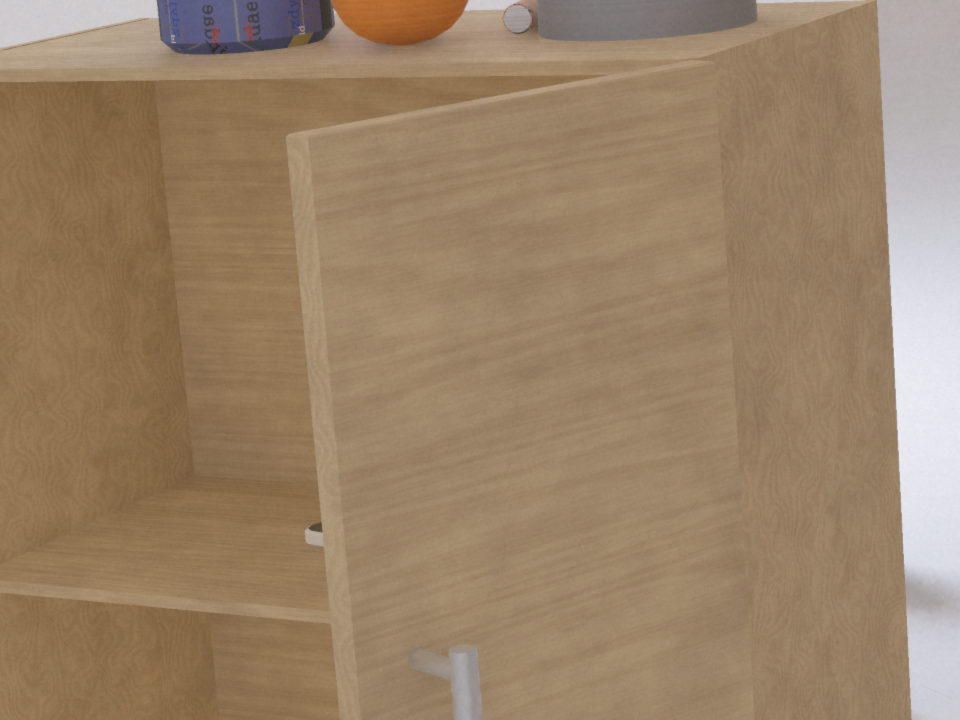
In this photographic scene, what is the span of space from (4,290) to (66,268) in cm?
5.3

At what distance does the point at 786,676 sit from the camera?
1318 millimetres

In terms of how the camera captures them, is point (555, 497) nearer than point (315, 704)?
Yes

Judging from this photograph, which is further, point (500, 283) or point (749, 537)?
point (749, 537)

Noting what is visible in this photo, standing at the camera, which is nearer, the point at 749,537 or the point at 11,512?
the point at 749,537

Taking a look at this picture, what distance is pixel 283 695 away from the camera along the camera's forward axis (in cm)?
165.0

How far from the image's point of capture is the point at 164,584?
1.435 metres

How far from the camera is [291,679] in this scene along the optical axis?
1.644m

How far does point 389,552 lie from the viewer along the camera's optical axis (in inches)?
44.18

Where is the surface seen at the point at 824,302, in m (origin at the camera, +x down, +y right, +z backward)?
(-0.027, 0.159, -1.341)

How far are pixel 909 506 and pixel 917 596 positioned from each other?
0.251 meters

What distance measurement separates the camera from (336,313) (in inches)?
43.00

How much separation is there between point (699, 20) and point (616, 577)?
0.267 m

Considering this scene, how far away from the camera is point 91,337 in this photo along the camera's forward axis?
155.5 cm

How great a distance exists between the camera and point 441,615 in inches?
44.99

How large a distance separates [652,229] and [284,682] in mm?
545

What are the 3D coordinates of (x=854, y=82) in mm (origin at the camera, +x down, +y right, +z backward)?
(-130, 176, -1364)

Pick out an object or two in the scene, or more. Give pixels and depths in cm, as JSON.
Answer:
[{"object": "battery", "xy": [521, 16], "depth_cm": 136.2}]
